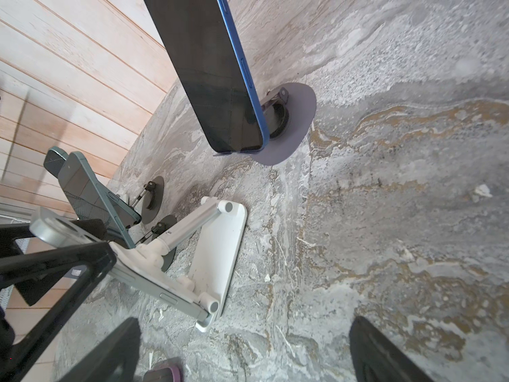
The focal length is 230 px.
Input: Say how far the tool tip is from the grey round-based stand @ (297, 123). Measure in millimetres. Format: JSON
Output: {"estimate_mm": 175}
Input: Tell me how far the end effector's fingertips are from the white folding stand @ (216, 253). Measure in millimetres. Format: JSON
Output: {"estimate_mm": 145}
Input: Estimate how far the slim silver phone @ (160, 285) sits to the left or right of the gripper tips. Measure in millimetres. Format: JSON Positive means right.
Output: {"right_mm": -65}
